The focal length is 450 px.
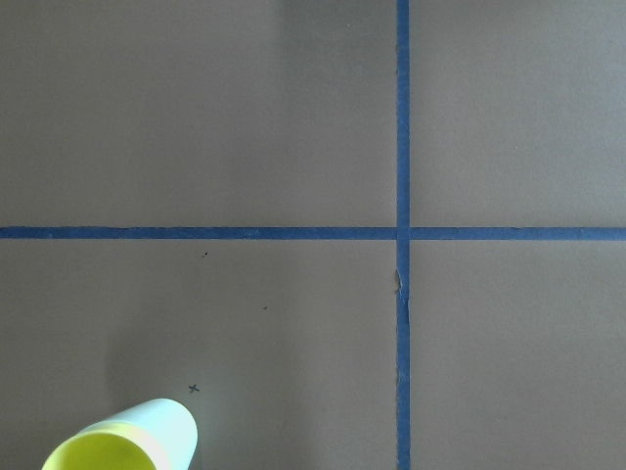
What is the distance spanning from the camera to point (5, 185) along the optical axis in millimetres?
373

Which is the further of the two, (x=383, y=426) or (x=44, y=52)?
(x=44, y=52)

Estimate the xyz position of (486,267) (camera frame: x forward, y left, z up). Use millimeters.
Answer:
(356, -135, -27)

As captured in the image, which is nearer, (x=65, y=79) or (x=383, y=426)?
(x=383, y=426)

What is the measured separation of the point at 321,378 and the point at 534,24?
332mm

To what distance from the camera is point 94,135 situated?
373 millimetres

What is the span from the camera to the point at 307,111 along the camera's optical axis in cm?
36.8

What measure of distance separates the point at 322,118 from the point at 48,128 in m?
0.228

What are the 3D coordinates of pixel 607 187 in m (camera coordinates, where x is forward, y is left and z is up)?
(0.357, -0.232, 0.036)

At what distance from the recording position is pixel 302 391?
1.162 ft

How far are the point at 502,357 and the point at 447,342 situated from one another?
0.044 meters

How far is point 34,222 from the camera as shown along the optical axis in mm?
370

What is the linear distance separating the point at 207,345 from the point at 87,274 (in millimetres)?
114

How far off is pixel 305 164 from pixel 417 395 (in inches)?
7.94

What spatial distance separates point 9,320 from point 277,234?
0.229m

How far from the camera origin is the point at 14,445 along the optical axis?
35.8 centimetres

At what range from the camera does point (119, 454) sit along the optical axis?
33.6 cm

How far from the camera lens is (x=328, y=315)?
357mm

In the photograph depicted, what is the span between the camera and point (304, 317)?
35.8 cm

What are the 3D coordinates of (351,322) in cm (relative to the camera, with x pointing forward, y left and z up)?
(35.6, -2.9, -7.0)

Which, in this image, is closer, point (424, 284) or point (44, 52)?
point (424, 284)
